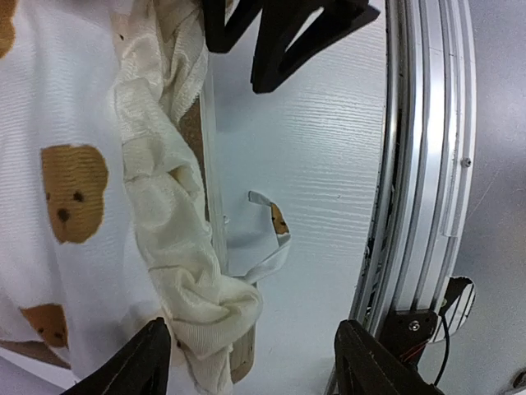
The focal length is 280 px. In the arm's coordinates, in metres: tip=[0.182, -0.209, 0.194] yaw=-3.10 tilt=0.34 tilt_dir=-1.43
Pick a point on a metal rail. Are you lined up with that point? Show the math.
Metal rail: at (419, 164)
Going straight down, the gripper lands at: (261, 226)
Error right in the image ≈ 0.165 m
Error up in the image ≈ 0.065 m
Image right, in the arm's axes = (cos(yaw), sin(yaw)) = (cos(-3.10), sin(-3.10)) = (-0.999, -0.042)
Image up, in the arm's axes = (-sin(yaw), cos(yaw)) = (0.042, -0.999)
Move = error right × image right + error up × image up = 0.165 × (-0.999, -0.042) + 0.065 × (0.042, -0.999) = (-0.162, -0.072) m
New position = tip + move = (0.182, -0.209) + (-0.162, -0.072) = (0.020, -0.281) m
Distance to move = √((-0.162)² + (-0.072)²) = 0.177 m
Lined up (within 0.02 m)? 0.177 ≥ 0.02, so no
